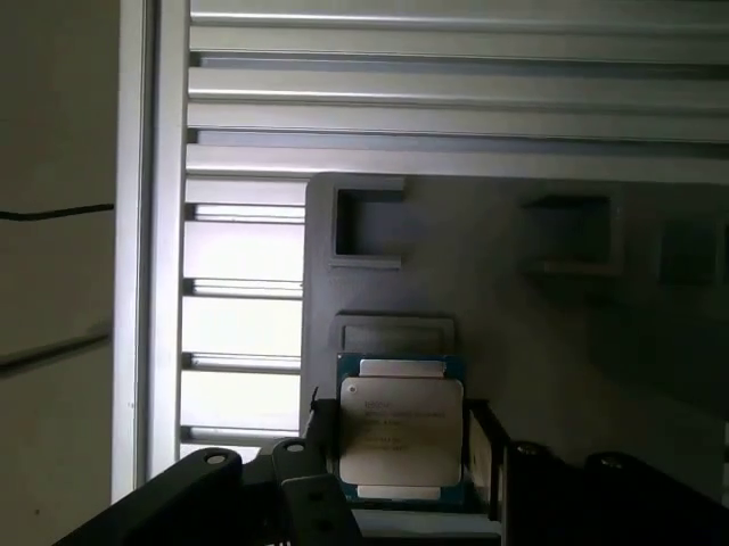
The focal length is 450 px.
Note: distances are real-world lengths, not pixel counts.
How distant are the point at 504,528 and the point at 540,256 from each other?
0.15m

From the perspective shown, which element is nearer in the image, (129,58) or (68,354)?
(129,58)

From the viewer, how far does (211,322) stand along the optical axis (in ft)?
0.78

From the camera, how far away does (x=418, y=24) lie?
231 mm

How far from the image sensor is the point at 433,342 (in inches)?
8.58

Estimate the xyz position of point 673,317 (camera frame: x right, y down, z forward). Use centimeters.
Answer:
(15.6, 2.0, 22.6)

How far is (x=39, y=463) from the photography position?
1113 mm

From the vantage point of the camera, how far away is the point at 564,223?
0.23 meters

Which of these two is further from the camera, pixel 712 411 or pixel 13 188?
pixel 13 188

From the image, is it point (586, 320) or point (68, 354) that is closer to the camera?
point (586, 320)

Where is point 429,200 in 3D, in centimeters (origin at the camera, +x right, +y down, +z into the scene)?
(3.2, -3.9, 22.7)

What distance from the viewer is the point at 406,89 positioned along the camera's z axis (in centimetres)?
23.1

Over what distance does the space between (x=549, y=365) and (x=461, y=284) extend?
0.200ft

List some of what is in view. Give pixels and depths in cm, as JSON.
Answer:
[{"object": "cpu", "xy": [401, 437], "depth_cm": 15.4}]

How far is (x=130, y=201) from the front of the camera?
0.770 feet

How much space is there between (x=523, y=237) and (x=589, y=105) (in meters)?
0.08

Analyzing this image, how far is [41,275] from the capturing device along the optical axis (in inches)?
42.63

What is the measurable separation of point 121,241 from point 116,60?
107.8 centimetres
